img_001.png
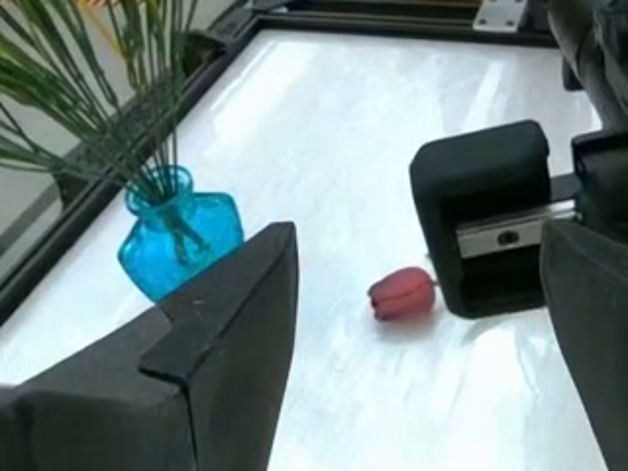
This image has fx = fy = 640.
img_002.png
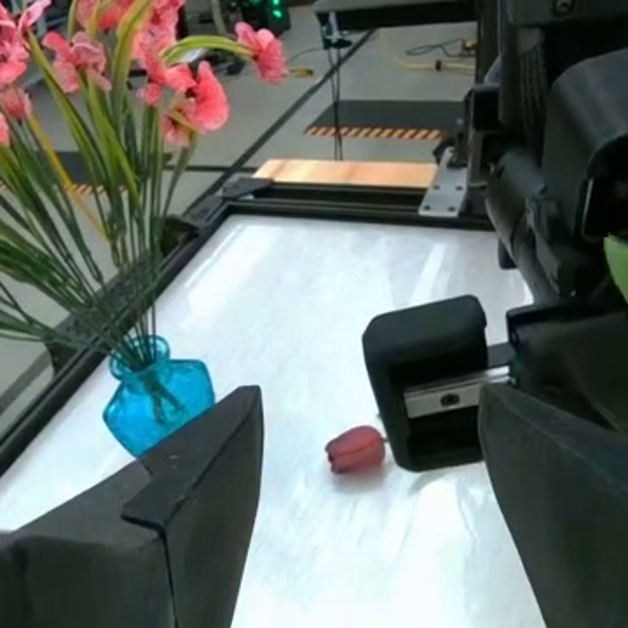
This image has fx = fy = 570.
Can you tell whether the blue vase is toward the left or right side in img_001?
left

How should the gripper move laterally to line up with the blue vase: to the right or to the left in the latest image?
left

